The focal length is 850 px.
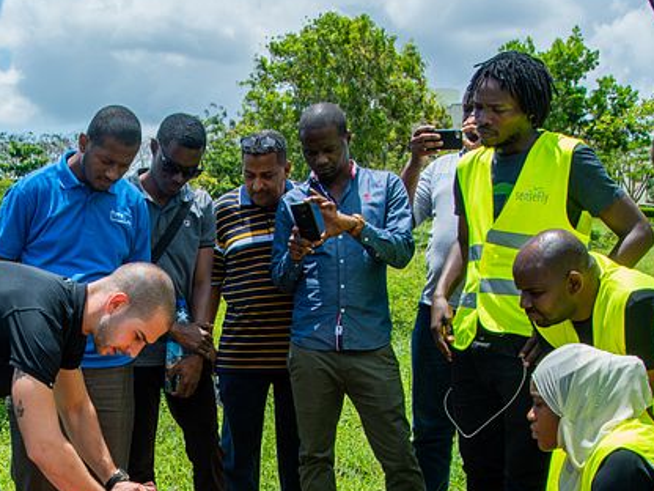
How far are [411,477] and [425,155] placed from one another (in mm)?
1645

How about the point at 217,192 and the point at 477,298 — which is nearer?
the point at 477,298

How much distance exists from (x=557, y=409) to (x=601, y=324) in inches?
18.3

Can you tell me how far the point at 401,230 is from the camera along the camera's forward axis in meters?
3.88

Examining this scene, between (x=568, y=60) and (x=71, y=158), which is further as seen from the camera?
(x=568, y=60)

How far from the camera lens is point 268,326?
13.1ft

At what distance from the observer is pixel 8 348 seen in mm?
2761

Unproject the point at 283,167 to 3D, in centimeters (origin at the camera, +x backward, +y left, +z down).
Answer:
(-411, 21, -38)

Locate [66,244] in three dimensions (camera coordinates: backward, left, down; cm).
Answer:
(-354, 107, 0)

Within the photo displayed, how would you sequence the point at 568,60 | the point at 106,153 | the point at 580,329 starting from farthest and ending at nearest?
the point at 568,60 → the point at 106,153 → the point at 580,329

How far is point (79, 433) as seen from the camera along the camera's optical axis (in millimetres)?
3128

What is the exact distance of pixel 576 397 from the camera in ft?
7.94

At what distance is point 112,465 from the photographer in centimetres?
314

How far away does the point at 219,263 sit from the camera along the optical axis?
4.24 metres

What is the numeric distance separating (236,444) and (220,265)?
87 centimetres

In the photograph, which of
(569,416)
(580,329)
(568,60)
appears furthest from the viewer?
(568,60)

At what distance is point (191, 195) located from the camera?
13.3 feet

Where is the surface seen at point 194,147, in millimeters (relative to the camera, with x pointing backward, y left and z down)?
(-3902, 605, -449)

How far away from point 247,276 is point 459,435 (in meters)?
1.25

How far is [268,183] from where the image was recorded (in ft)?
13.3

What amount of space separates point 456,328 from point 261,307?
97cm

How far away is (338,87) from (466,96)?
1951 centimetres

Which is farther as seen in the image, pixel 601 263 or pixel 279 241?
pixel 279 241
